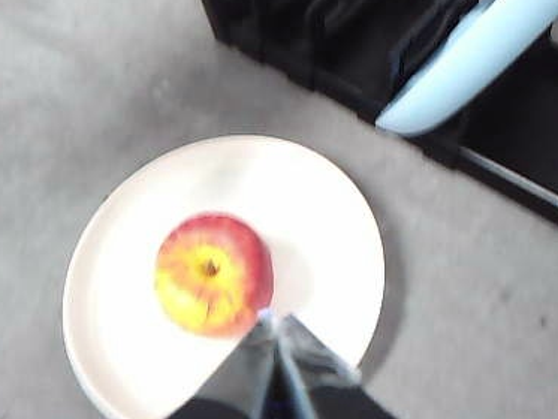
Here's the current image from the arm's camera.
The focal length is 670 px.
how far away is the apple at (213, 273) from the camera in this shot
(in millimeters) 371 millimetres.
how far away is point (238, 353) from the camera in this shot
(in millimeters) 111 millimetres.
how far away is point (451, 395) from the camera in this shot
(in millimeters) 377 millimetres.
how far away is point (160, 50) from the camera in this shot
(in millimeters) 544 millimetres.
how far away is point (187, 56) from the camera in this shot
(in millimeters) 536 millimetres.
